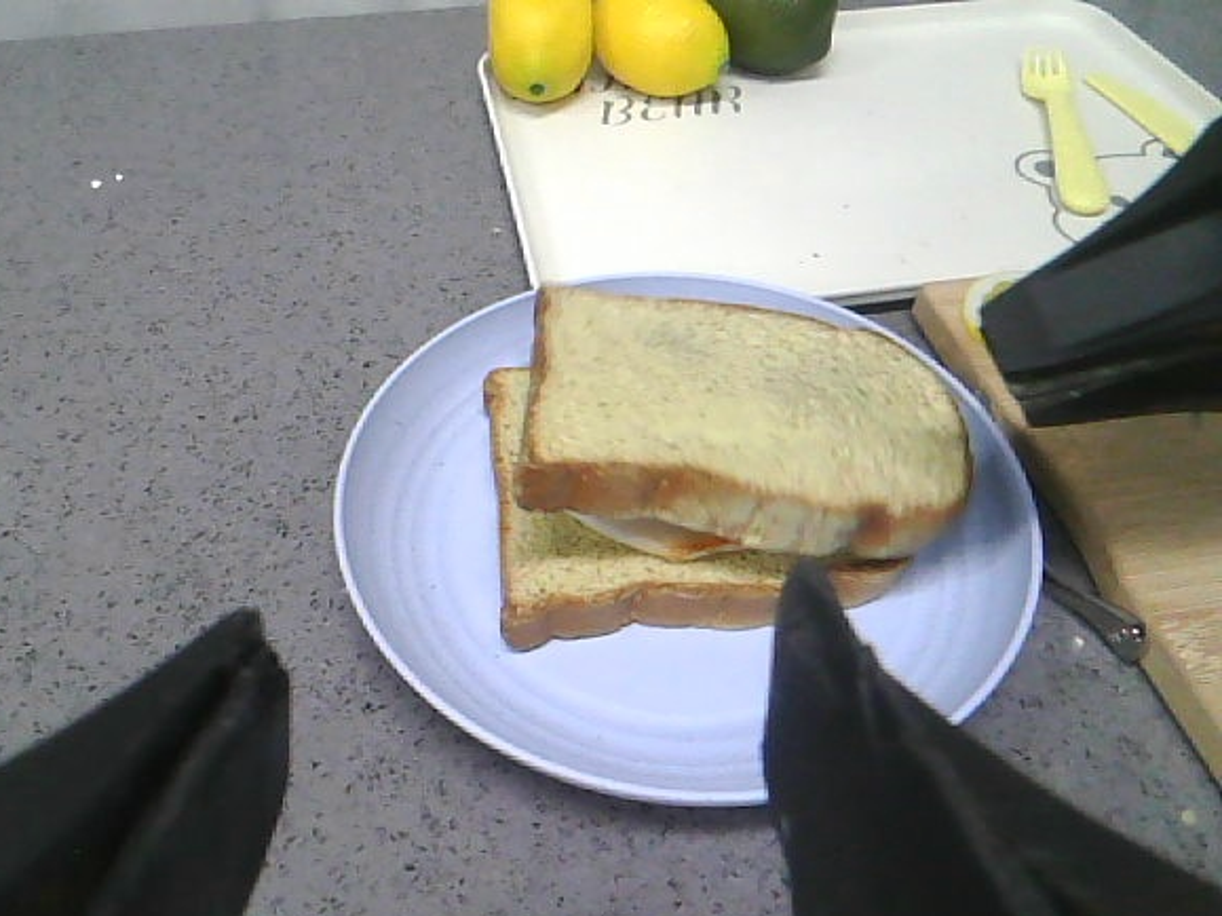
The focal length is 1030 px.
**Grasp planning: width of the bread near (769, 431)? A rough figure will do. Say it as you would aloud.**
One hundred thirty-five millimetres

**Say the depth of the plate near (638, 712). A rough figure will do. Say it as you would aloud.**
Three hundred twelve millimetres

